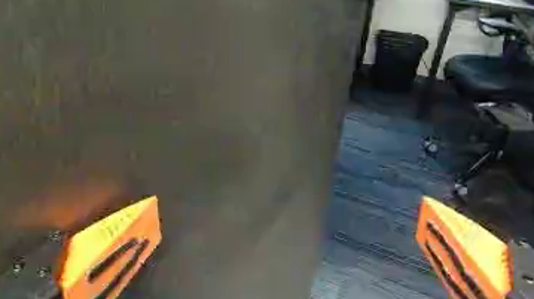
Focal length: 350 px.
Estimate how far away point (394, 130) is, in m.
2.143
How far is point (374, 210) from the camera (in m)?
1.500
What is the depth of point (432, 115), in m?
2.347
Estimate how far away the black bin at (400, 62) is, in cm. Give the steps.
Actual size ~ 30.8 cm
Edges: (376, 58), (418, 65)
Apparent size = sqrt((418 - 376)**2 + (65 - 58)**2) = 43 px
Depth = focal length * actual size / apparent size = 350 * 30.8 / 43 = 250.7 cm
